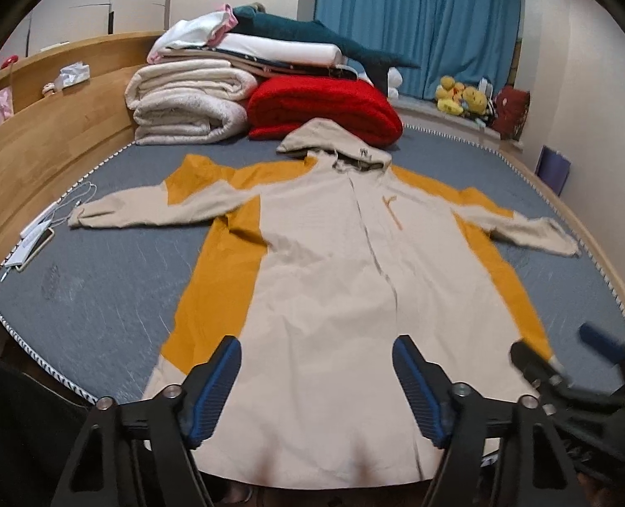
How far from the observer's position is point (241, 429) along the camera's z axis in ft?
0.71

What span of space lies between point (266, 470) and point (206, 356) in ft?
0.50

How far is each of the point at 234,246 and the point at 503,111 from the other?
5.469ft

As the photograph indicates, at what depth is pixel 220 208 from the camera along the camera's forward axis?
0.48 metres

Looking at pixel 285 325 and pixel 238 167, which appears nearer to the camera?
pixel 285 325

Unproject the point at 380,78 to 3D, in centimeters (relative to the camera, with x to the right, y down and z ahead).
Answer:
(27.9, -74.0, 87.3)

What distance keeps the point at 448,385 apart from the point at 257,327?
0.27 m

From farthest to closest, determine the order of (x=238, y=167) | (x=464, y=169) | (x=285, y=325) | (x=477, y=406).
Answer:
(x=464, y=169) → (x=238, y=167) → (x=285, y=325) → (x=477, y=406)

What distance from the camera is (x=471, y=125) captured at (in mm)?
1146

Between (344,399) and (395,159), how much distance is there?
815 mm

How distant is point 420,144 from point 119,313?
48.34 inches

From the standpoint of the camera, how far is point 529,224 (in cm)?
55.8

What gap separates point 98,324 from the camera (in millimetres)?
292

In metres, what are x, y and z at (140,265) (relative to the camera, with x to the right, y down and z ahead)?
(-0.315, 0.018, 0.394)

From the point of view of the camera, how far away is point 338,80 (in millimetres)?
809

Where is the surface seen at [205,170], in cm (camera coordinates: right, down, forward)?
(-24.8, -19.5, 54.3)

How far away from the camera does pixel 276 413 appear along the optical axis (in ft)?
0.76

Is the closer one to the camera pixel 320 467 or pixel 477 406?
pixel 477 406

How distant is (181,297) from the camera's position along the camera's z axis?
13.90 inches

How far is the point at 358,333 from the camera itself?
30.8 cm

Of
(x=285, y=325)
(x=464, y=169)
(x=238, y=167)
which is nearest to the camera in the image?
(x=285, y=325)

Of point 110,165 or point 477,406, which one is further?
point 110,165

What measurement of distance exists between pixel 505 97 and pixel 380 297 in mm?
1662
